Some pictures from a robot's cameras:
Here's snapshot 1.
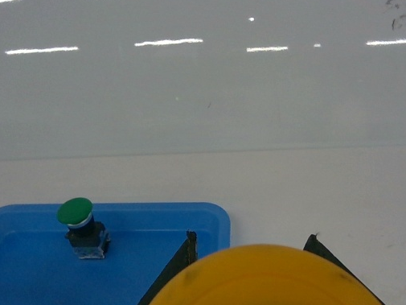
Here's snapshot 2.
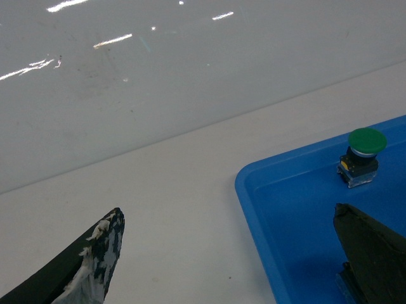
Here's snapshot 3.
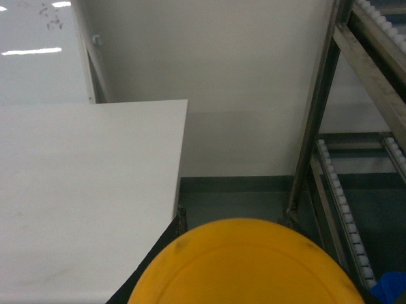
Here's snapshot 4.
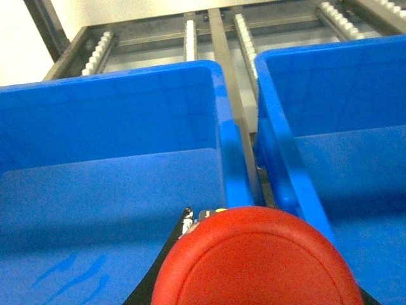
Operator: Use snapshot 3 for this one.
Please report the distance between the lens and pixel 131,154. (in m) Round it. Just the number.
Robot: 0.54
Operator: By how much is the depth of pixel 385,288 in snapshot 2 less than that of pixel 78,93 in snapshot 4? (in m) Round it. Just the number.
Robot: 0.27
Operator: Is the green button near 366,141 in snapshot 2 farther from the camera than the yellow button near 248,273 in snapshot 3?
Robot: yes
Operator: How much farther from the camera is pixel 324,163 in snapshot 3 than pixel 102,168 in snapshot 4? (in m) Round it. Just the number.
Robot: 0.63
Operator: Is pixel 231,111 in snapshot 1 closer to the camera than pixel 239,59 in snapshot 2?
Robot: no
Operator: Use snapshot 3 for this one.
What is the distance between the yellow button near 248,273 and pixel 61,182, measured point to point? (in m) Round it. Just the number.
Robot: 0.50
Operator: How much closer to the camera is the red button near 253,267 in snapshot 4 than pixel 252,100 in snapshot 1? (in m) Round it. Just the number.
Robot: 0.47
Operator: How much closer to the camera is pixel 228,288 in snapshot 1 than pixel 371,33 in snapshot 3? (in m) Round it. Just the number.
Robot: 0.56
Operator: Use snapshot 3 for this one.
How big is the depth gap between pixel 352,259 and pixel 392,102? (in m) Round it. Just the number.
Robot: 0.33
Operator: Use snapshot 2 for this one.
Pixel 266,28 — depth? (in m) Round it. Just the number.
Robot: 0.43
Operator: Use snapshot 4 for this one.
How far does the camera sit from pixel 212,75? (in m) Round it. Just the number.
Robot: 0.30
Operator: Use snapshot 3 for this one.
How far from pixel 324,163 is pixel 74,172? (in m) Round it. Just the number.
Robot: 0.90
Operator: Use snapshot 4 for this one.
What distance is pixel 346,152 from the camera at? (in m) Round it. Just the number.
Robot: 0.41
